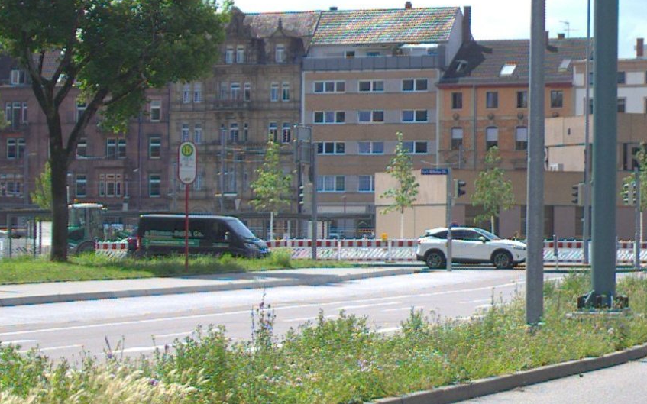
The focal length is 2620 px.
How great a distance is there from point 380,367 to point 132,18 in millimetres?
56337

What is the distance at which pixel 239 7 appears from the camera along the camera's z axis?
3042 inches

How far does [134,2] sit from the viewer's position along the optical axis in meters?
74.9

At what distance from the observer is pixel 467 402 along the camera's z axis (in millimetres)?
19930

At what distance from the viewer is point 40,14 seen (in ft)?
242

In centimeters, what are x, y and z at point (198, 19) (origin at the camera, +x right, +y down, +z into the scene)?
(-360, -526, 7605)

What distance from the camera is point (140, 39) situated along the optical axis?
245 ft

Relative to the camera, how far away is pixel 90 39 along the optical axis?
74.1 metres

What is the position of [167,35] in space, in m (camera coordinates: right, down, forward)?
(-4.46, -4.72, 75.01)

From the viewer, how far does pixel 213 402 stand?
15.7m

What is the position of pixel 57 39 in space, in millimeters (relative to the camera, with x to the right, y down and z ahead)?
(-7641, -4640, 75463)

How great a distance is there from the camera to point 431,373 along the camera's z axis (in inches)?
793

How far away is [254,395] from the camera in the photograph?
1588 centimetres
